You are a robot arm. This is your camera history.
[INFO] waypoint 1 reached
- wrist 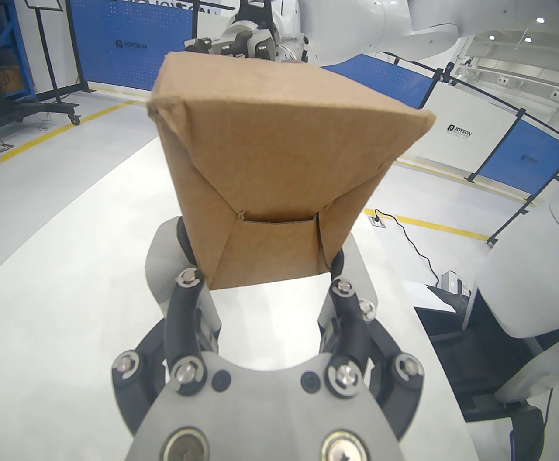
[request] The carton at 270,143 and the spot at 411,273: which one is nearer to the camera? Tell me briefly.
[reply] The carton at 270,143.
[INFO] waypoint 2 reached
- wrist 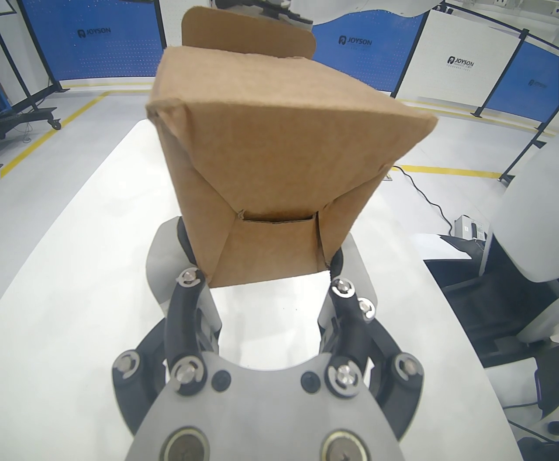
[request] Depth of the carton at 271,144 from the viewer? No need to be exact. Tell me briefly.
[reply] Close to 6 cm.
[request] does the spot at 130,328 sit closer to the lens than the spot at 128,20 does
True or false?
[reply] True
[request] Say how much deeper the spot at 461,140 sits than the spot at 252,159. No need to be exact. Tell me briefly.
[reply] Just about 214 cm.
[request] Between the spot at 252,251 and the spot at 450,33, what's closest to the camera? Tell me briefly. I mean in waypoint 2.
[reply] The spot at 252,251.
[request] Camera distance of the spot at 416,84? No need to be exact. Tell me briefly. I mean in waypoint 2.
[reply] Maybe 267 cm.
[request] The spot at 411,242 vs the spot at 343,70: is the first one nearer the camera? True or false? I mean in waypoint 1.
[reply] True
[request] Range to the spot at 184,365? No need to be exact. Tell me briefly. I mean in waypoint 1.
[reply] I'd estimate 6 cm.
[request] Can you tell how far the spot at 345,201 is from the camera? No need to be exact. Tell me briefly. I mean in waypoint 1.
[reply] Its depth is about 9 cm.
